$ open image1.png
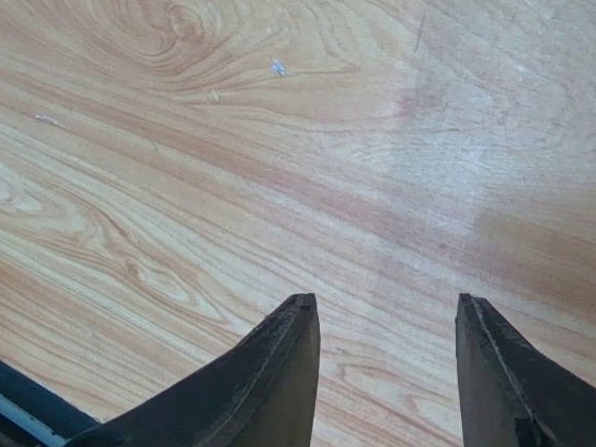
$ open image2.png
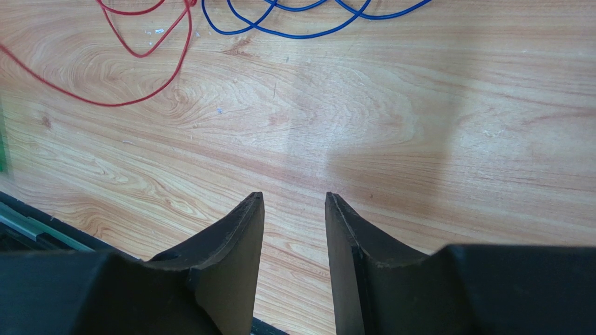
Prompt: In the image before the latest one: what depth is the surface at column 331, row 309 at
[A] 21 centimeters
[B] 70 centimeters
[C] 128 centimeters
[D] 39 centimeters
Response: [A] 21 centimeters

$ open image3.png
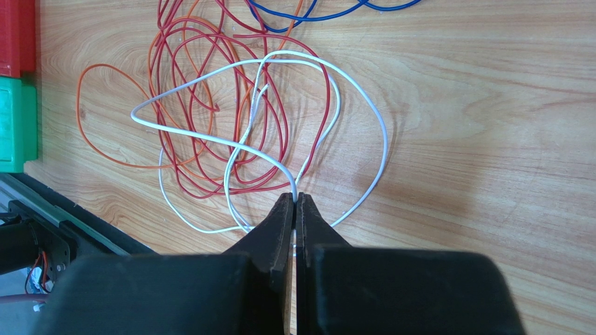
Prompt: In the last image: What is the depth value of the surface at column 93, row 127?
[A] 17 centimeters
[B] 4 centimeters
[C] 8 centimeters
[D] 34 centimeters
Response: [D] 34 centimeters

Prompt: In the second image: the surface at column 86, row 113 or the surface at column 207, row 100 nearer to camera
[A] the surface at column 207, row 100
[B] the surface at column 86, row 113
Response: [A] the surface at column 207, row 100

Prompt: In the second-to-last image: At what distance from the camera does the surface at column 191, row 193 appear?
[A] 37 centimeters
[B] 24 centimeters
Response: [B] 24 centimeters

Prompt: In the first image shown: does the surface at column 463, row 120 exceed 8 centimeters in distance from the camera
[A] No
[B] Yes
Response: [B] Yes

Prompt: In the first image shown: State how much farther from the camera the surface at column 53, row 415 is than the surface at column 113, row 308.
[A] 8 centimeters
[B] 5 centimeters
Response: [B] 5 centimeters

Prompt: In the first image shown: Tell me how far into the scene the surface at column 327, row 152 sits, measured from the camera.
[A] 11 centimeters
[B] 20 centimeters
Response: [B] 20 centimeters

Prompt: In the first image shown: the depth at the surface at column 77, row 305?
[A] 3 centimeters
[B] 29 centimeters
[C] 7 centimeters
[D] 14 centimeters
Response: [B] 29 centimeters

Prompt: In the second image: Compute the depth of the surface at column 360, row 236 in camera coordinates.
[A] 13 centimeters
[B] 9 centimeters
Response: [B] 9 centimeters

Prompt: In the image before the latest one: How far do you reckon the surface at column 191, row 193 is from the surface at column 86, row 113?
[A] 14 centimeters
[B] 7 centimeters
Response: [A] 14 centimeters

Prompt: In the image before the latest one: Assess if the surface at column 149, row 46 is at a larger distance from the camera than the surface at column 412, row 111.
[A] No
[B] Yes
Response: [B] Yes

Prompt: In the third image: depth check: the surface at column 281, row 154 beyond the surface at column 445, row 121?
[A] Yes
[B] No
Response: [A] Yes

